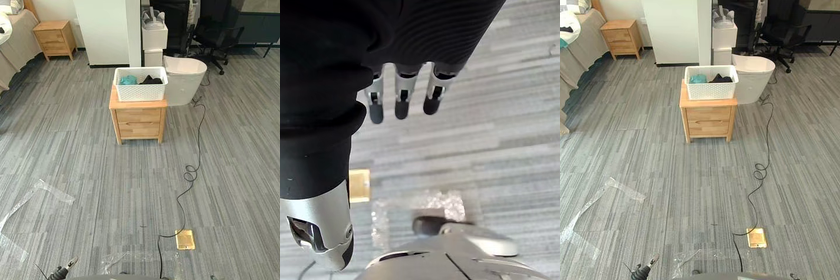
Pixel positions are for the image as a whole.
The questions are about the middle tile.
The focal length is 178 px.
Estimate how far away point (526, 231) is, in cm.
53.2
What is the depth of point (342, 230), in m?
0.09
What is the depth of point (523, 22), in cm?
73.2
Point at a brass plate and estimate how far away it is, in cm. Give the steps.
Position in the image: (359, 186)
Edges: (359, 168), (359, 201)
Apparent size = 201 - 168 = 33 px
Actual size ≈ 11.4 cm
Depth = focal length × actual size / apparent size = 178 × 11.4 / 33 = 61.5 cm
